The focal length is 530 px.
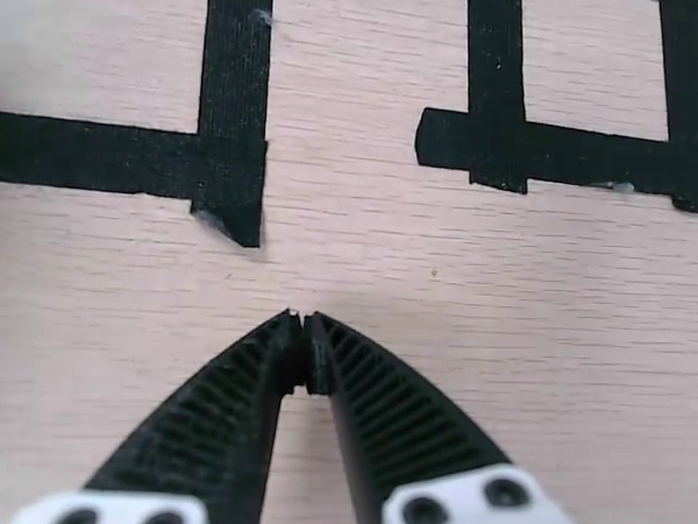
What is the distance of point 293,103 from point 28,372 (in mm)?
98

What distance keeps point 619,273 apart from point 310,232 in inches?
3.71

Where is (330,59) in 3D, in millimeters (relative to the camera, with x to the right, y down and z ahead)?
(-5, -60, 156)

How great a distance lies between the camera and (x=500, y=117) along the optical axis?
162 millimetres

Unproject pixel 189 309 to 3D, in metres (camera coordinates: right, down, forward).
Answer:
(-0.042, 0.012, 0.137)

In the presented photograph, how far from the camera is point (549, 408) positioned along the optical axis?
0.150 meters

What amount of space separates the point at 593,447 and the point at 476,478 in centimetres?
8.9

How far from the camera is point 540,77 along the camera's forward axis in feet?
0.548

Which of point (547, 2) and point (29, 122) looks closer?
point (29, 122)

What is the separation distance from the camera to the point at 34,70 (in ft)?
0.461

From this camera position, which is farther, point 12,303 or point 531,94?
point 531,94

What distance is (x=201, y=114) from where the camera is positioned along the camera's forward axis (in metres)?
0.146

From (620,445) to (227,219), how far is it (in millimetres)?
128

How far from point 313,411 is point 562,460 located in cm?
7.1

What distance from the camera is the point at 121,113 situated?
14.2 cm

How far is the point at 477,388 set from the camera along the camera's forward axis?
0.485ft

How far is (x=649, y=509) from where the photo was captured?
0.151m

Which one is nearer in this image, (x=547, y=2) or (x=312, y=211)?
(x=312, y=211)

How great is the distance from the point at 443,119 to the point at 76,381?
123mm

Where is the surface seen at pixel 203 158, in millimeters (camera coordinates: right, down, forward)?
(-40, -28, 144)

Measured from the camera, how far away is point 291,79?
153 millimetres
